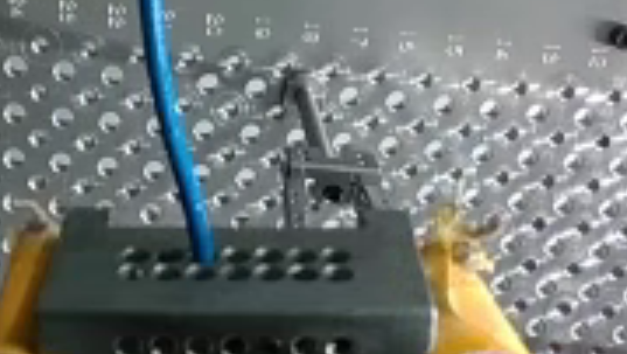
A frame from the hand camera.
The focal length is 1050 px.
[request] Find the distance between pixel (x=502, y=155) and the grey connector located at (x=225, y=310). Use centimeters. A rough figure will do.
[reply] roughly 36 cm
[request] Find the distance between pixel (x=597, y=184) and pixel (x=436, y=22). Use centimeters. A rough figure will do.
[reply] roughly 10 cm
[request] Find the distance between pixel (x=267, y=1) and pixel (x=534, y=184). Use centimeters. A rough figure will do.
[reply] roughly 14 cm
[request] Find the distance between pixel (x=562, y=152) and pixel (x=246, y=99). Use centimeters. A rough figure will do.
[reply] roughly 14 cm
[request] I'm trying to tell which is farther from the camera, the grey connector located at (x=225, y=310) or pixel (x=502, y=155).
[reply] pixel (x=502, y=155)
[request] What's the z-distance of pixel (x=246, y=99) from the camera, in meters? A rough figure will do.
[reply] roughly 0.44 m
